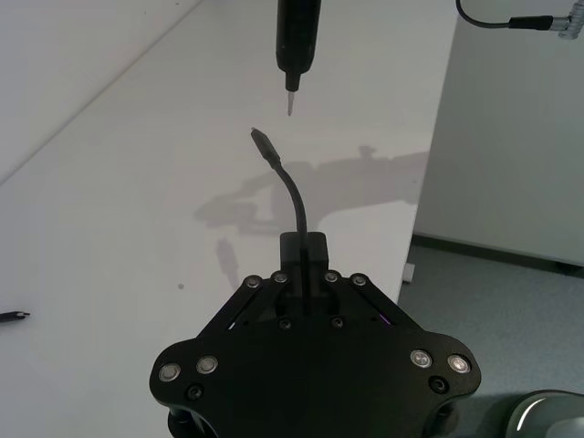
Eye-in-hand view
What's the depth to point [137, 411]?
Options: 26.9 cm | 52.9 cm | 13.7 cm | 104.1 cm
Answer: 26.9 cm
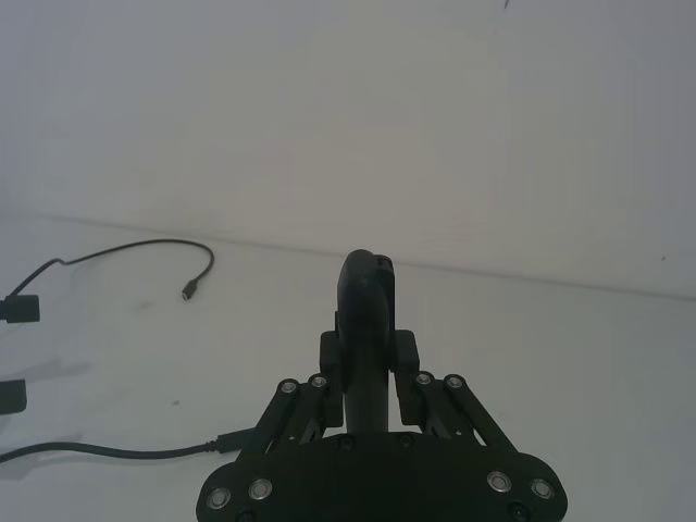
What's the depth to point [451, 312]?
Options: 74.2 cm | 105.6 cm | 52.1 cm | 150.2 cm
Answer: 52.1 cm
